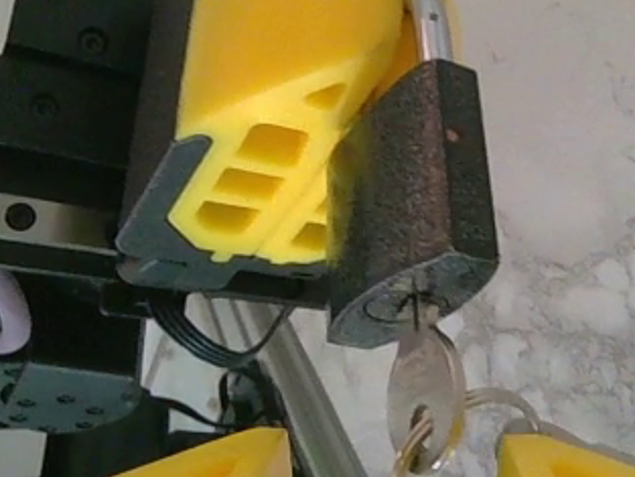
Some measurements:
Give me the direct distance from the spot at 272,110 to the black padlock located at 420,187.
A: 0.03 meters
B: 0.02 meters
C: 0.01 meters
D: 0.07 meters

A: 0.03 meters

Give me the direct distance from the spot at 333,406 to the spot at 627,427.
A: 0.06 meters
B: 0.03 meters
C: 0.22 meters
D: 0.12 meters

C: 0.22 meters

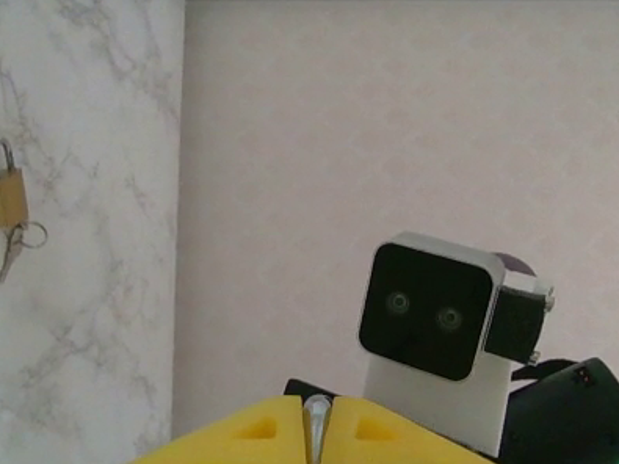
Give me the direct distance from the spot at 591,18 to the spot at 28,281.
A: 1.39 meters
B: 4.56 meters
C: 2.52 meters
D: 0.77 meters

D: 0.77 meters

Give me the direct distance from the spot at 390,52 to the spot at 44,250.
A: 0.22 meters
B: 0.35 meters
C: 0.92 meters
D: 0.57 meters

D: 0.57 meters

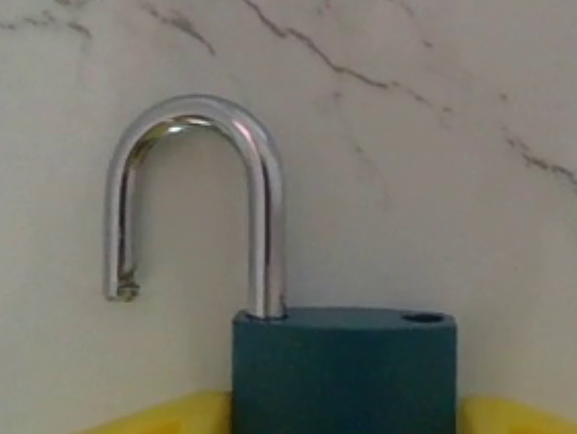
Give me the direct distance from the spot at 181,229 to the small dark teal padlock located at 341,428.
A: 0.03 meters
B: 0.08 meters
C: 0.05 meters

A: 0.03 meters

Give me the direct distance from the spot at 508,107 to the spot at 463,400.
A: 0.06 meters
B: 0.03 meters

B: 0.03 meters

